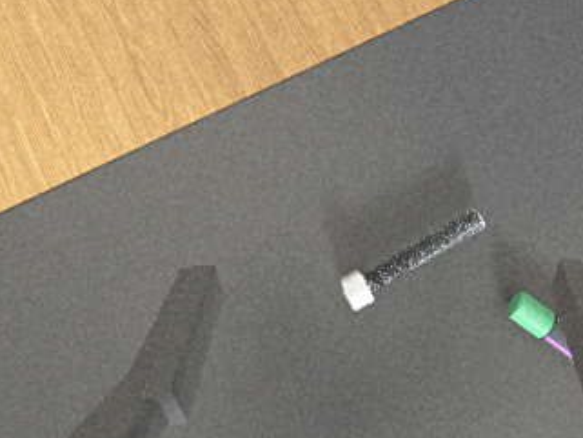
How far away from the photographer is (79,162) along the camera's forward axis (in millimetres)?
1130

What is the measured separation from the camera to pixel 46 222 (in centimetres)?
19.0

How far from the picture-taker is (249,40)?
1.104 meters

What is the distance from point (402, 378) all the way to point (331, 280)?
1.60 inches

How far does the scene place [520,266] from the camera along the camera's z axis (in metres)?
0.167

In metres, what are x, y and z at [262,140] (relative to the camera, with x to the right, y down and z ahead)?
(-0.010, -0.029, 0.182)

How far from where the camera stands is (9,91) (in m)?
1.161

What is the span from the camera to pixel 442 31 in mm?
176

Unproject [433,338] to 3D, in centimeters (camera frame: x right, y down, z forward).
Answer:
(4.9, 4.1, 16.9)

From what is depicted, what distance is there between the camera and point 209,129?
185mm

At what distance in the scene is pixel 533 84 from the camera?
0.170 m
